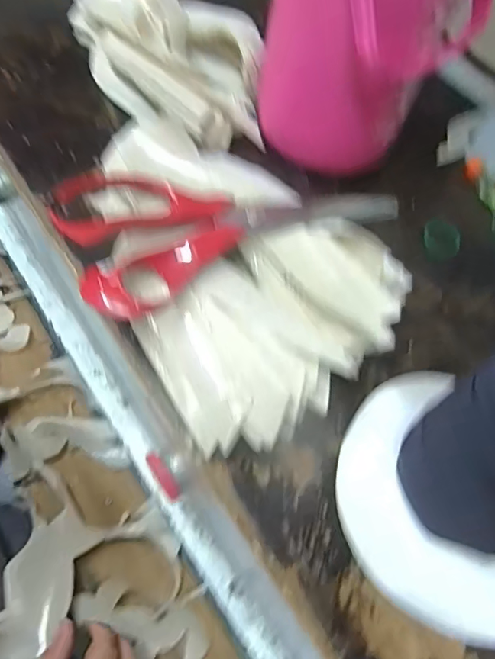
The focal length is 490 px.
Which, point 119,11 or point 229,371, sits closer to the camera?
point 229,371

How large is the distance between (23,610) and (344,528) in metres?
0.366

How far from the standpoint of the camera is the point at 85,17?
429mm

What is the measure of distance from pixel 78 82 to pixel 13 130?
0.249 feet

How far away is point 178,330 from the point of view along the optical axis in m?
0.245

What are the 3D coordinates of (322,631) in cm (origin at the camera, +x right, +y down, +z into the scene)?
(3.6, 14.3, 23.4)

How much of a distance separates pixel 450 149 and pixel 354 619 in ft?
1.228

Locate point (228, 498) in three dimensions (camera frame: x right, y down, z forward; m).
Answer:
(-0.010, 0.089, 0.260)

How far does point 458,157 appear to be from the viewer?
1.401ft

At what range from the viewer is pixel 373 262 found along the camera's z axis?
0.298 meters

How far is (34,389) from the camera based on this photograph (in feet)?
1.967

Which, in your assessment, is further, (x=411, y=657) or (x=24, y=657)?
(x=24, y=657)

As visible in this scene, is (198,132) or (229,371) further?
(198,132)

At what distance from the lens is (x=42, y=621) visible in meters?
0.456

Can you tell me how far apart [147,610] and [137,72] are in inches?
19.30

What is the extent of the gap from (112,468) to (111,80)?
1.306ft

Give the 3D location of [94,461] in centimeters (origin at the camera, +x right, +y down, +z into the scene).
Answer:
(-17.6, 15.1, 56.8)

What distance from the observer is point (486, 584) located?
0.793 ft

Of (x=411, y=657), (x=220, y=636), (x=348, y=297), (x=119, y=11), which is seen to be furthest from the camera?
(x=220, y=636)

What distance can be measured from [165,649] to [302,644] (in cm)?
15.3

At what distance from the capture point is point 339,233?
29.8cm

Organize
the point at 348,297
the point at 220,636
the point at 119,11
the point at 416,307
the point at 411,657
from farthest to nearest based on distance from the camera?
the point at 220,636 > the point at 119,11 > the point at 416,307 > the point at 348,297 > the point at 411,657

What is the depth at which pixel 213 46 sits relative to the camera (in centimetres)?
41.0
